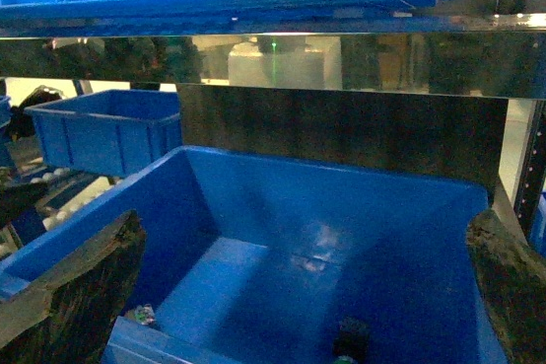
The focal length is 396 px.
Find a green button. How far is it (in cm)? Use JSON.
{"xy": [350, 336], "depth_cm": 45.5}
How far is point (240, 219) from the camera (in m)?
0.668
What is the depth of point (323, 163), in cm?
57.5
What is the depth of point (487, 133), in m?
0.483
